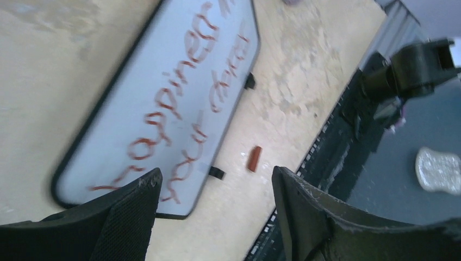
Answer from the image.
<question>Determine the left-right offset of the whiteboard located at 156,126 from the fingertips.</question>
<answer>I'd say 5.9 cm to the left.</answer>
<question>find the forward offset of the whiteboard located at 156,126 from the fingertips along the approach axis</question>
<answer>Roughly 5.9 cm ahead of the tips.</answer>
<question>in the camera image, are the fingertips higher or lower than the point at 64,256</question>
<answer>In the camera image, the fingertips appear higher than the point at 64,256.</answer>
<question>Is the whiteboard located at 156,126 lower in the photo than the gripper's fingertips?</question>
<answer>No.</answer>
